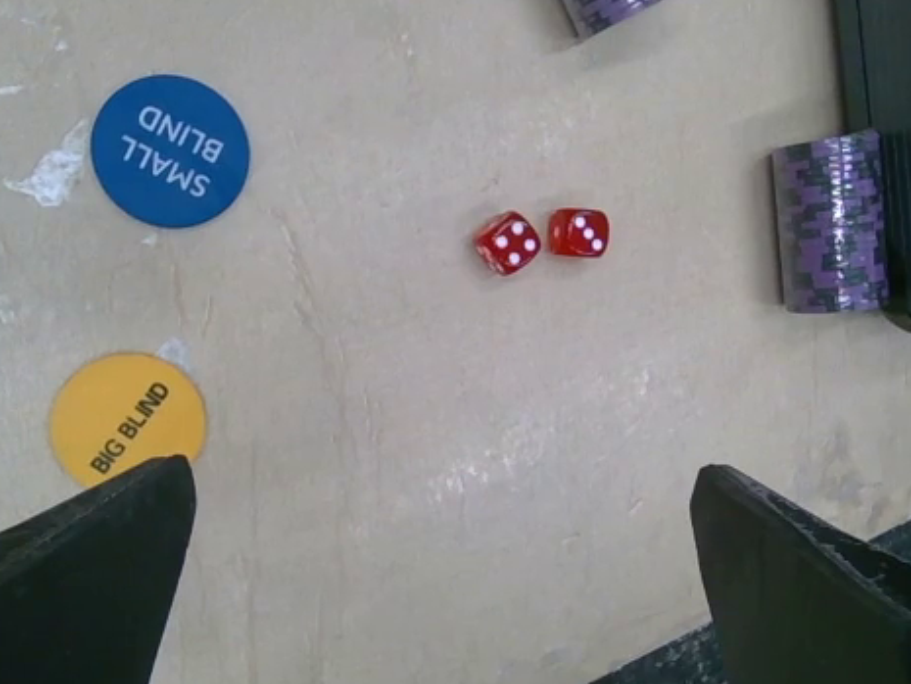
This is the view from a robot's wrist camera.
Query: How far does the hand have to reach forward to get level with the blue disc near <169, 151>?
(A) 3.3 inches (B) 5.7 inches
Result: (B)
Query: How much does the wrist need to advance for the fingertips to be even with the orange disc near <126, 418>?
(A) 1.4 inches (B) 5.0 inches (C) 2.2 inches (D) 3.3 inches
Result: (D)
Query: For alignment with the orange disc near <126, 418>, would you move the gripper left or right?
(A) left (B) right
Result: (A)
